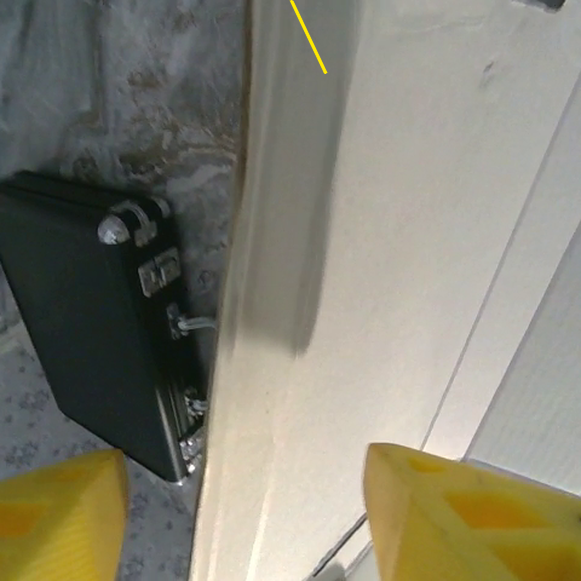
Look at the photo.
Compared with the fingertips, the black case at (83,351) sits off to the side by 14.9 centimetres left.
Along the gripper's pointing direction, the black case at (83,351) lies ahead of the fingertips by 31.3 centimetres.
